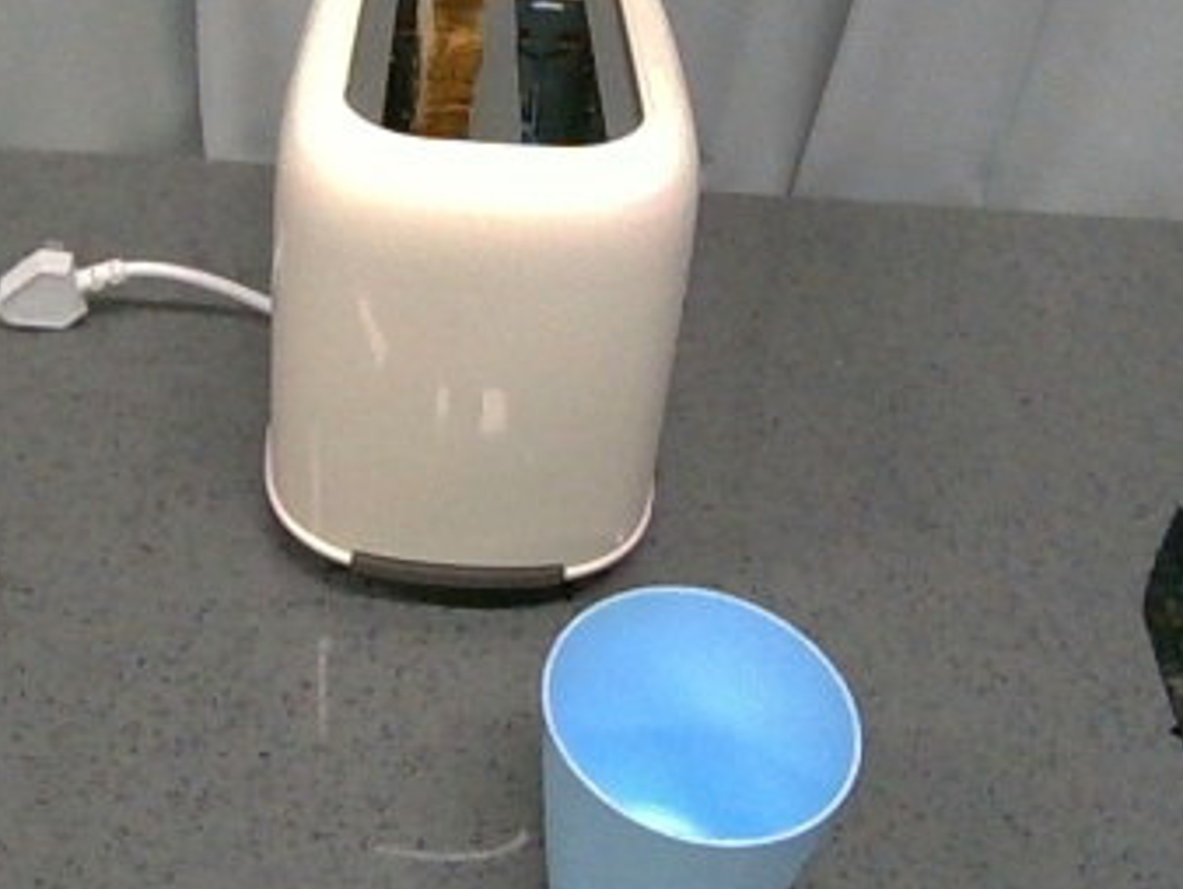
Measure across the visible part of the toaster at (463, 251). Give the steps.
Physical size: about 12.6 cm
Endpoints: (276, 240), (688, 266)
Apparent size = sqrt((688 - 276)^2 + (266 - 240)^2) = 413 px
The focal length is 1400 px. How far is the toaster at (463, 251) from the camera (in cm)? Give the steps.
Distance = focal length * physical size / apparent size = 1400 * 12.6 / 413 = 42.7 cm
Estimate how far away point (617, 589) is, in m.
0.492
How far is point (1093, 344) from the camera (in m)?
0.636
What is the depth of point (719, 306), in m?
0.643
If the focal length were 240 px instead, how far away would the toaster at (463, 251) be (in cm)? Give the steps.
Distance = focal length * physical size / apparent size = 240 * 12.6 / 413 = 7.3 cm
